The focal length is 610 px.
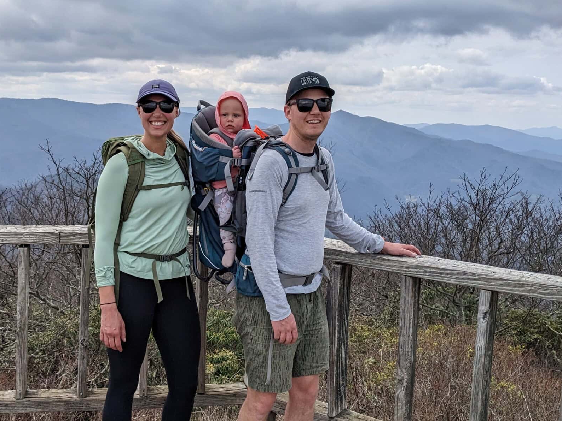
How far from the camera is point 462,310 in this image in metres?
12.2

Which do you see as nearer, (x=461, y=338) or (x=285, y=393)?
(x=285, y=393)

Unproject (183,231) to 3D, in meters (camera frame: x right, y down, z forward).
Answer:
(-0.40, 0.09, 2.46)

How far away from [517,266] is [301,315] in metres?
18.8

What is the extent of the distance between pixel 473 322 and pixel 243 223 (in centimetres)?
1176

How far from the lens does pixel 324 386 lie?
20.0 ft

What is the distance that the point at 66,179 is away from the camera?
14285mm

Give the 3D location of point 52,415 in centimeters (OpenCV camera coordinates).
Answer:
(-211, 190, 558)

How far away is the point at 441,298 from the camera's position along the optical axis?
13.7 meters

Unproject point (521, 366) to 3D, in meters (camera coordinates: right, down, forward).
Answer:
(3.37, 2.18, 8.97)

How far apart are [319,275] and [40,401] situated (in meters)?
1.56

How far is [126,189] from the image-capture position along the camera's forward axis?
2303 mm

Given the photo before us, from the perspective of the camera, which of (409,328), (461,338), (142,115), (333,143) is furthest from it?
(333,143)

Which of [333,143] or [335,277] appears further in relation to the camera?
[333,143]

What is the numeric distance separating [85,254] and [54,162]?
39.5ft

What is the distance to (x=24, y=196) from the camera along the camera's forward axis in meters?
15.2

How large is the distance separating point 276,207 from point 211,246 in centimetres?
35

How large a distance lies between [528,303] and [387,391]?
30.8 ft

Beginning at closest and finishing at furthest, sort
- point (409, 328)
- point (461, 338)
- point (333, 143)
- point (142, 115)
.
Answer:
1. point (142, 115)
2. point (409, 328)
3. point (461, 338)
4. point (333, 143)

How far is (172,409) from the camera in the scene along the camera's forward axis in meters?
2.57

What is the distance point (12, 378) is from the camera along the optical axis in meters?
7.57

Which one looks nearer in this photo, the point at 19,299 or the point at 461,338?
the point at 19,299

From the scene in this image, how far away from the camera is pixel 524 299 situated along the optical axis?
1534cm
